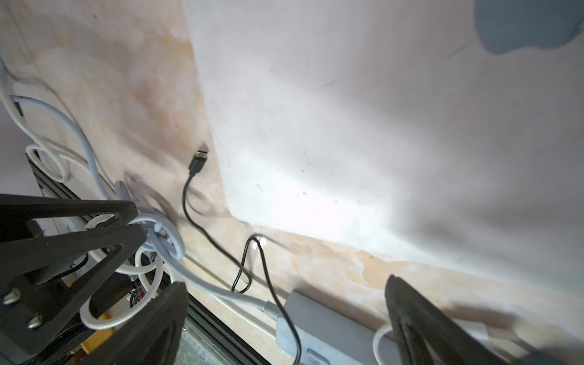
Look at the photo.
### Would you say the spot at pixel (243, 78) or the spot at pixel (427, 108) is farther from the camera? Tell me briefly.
The more distant is the spot at pixel (243, 78).

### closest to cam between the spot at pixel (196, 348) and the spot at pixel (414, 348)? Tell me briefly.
That would be the spot at pixel (414, 348).

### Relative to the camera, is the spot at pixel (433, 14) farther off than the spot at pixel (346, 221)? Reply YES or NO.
NO

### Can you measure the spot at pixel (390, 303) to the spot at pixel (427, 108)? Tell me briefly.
Straight line: 8.2 cm.

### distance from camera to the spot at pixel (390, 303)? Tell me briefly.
9.3 cm or so.

